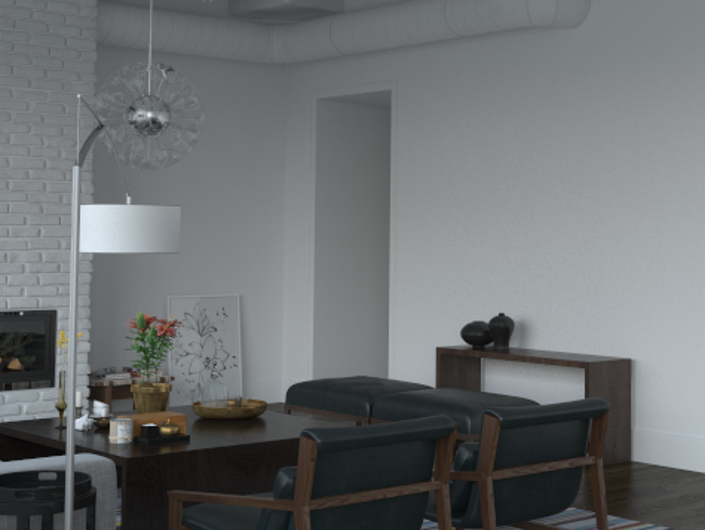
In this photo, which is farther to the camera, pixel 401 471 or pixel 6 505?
pixel 401 471

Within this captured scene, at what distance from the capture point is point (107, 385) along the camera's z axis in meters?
9.32

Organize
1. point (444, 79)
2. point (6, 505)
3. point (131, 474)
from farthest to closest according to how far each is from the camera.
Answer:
point (444, 79) → point (131, 474) → point (6, 505)

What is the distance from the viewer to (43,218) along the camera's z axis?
8.95m

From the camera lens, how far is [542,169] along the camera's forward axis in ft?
28.0

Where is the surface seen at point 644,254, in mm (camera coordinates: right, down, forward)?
(1767, -59, 7866)

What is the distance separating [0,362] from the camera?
8.82 meters

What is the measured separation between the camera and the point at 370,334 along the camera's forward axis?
35.8 ft

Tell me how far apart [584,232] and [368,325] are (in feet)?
9.99

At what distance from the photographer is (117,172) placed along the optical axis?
9.93 metres

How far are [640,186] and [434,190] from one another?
6.26 feet

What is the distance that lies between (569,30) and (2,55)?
369 cm

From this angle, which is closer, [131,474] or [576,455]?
[576,455]

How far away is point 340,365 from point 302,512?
20.5 feet

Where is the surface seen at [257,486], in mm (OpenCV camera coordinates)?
(-424, 998, 6132)

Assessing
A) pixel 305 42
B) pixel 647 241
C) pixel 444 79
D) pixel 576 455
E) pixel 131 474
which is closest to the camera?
pixel 576 455

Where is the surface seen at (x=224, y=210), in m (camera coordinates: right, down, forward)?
(-1.00, -0.44, 10.50)

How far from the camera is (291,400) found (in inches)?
321

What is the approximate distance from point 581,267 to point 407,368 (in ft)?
6.10

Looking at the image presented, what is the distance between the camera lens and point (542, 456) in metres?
5.22

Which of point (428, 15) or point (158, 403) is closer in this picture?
point (158, 403)

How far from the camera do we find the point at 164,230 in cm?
562

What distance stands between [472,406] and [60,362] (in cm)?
329
